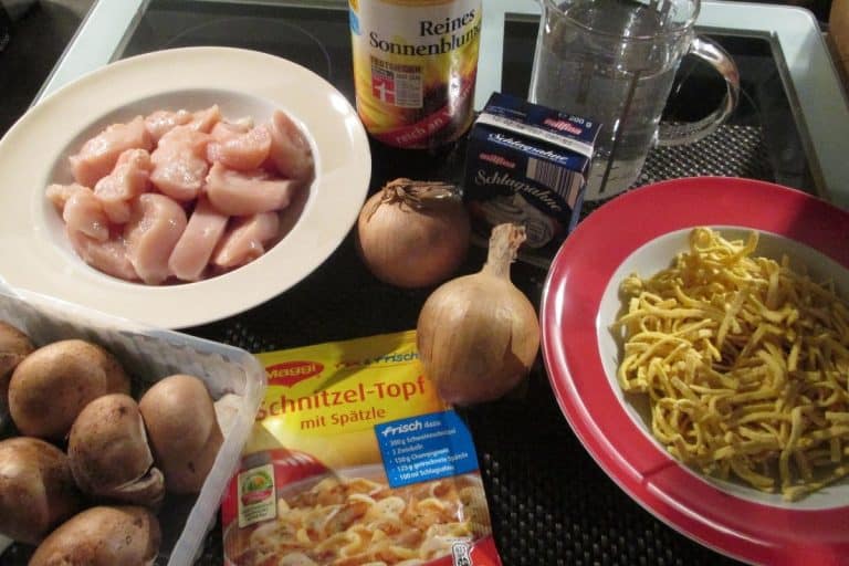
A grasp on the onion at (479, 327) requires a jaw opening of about 2.7 inches.
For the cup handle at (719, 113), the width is 1.8 inches.
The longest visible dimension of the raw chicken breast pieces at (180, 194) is 6.2 inches.
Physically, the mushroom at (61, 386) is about 2.4 inches in length.
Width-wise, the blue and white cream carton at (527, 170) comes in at 2.8 inches.
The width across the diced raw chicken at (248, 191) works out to 1.1 inches.
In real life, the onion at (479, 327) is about 4.0 inches long.
